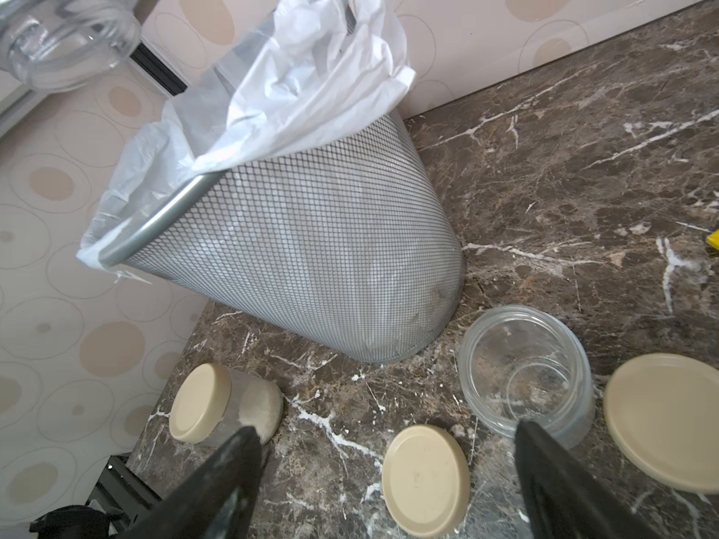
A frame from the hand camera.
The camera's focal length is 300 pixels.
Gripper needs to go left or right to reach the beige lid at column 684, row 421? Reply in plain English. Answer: Pretty sure it's right.
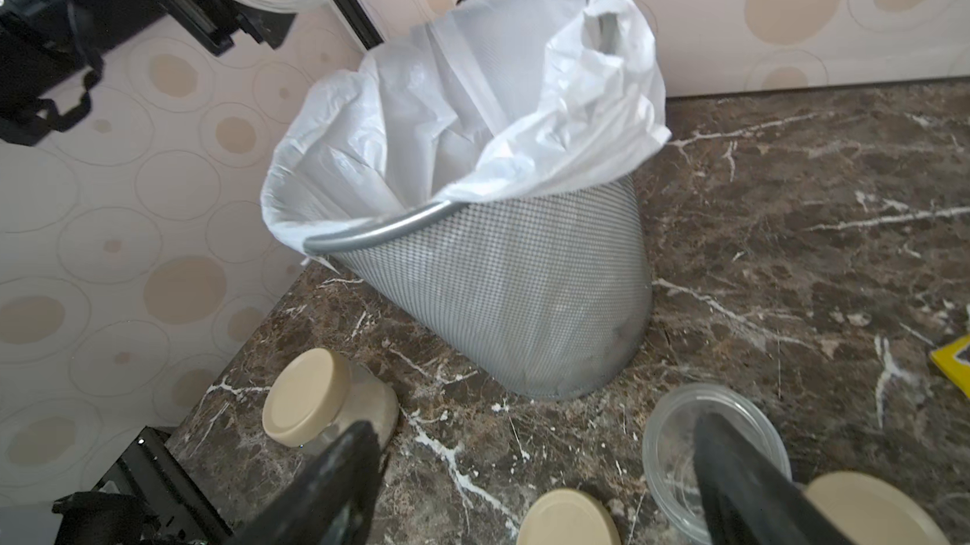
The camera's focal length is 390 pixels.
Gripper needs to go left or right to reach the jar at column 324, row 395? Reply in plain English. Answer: Pretty sure it's left.
